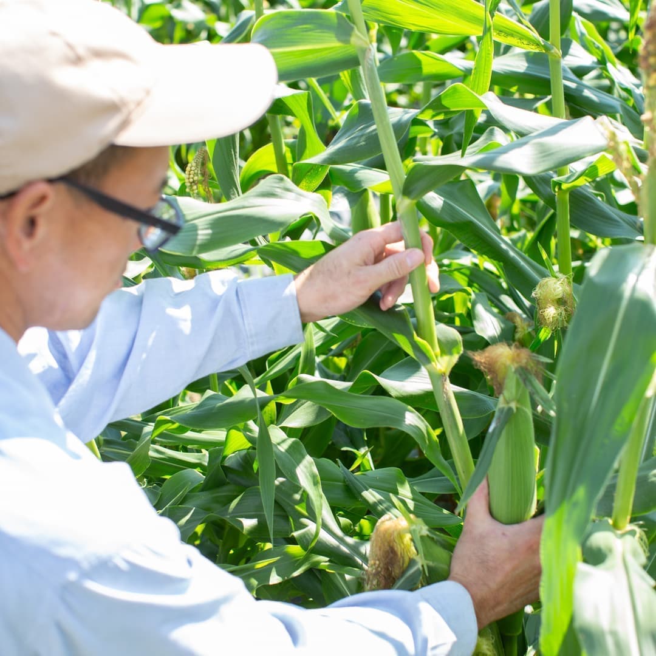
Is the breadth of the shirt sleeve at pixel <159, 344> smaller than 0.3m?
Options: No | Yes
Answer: Yes
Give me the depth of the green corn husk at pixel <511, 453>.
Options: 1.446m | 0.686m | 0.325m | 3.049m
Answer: 1.446m
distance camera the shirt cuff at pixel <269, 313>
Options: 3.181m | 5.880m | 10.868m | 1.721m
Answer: 1.721m
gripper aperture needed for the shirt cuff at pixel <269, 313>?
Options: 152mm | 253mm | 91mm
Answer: 91mm
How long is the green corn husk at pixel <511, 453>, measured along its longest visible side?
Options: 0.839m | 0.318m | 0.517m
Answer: 0.318m
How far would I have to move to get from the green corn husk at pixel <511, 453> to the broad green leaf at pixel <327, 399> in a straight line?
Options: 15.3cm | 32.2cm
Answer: 32.2cm
